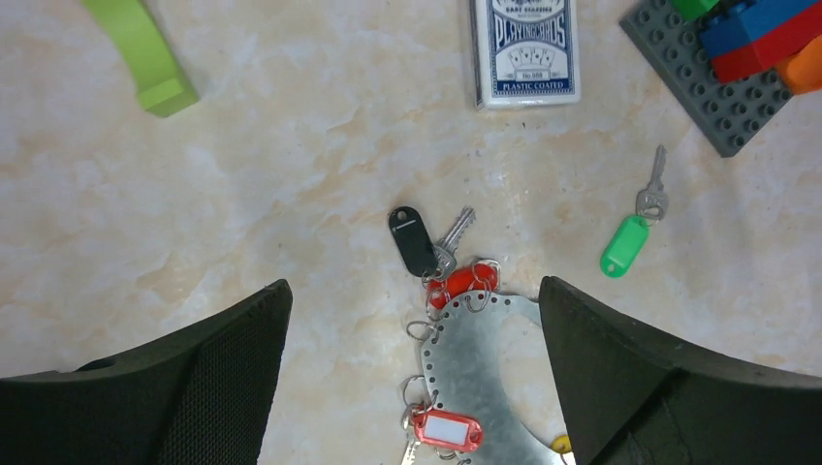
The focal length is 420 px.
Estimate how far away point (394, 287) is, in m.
0.28
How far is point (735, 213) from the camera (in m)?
0.31
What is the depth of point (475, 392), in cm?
28.9
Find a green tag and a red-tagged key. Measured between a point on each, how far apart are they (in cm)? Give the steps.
Green tag: at (626, 244), depth ≈ 29.5 cm
Red-tagged key: at (446, 430), depth ≈ 28.2 cm
Gap across the image ≈ 17.9 cm
Depth gap = 29.5 - 28.2 = 1.3 cm
Straight-line distance = √(gap across the image² + depth gap²) = √(17.9² + 1.3²) = 17.9 cm
